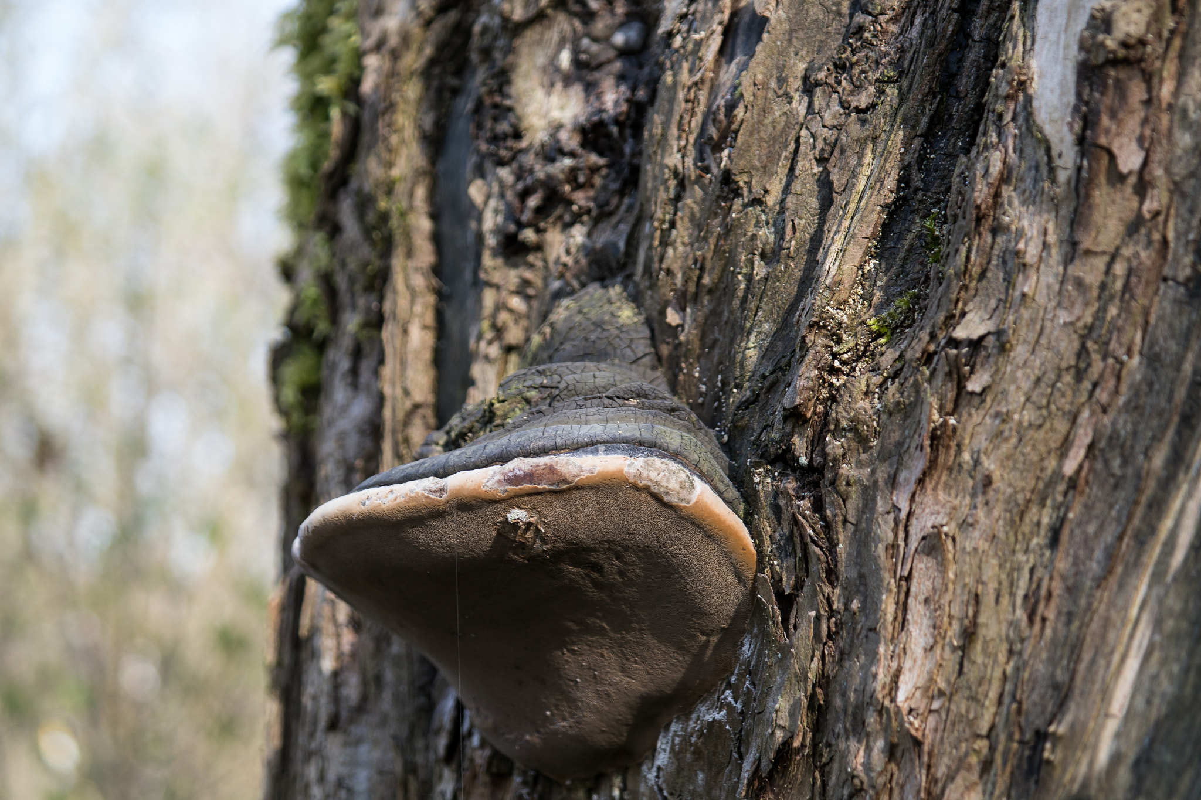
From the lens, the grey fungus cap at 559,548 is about 33.7 cm away.
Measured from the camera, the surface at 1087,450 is 29.9 cm away.
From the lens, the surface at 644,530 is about 33.3 cm away.
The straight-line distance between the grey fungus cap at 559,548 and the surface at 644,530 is 2.8 cm.
